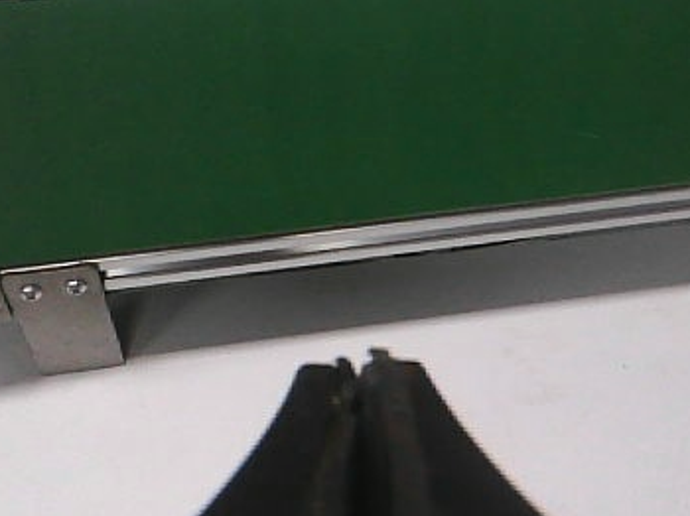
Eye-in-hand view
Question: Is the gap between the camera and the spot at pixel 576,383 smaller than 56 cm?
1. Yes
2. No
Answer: 1

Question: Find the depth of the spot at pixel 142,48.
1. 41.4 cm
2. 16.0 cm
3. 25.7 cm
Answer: 1

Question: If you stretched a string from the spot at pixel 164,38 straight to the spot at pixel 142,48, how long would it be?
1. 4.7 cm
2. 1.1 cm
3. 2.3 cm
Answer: 2

